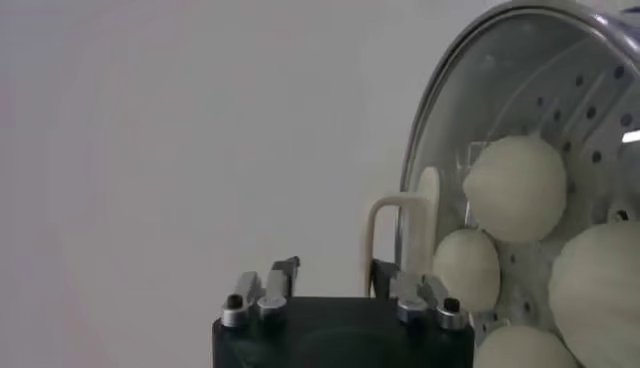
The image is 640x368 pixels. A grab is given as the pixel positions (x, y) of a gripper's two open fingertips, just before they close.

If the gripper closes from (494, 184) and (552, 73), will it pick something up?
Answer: No

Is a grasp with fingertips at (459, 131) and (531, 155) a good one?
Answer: No

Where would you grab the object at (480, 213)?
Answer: [[523, 254], [531, 125]]

